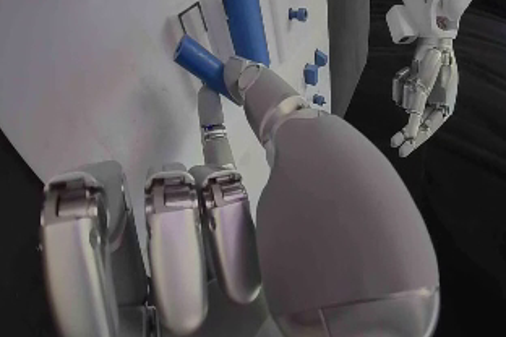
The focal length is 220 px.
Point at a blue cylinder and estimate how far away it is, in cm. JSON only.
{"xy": [240, 0], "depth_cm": 14.9}
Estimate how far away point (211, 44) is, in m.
0.171
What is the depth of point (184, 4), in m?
0.142
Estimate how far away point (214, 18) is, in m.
0.168
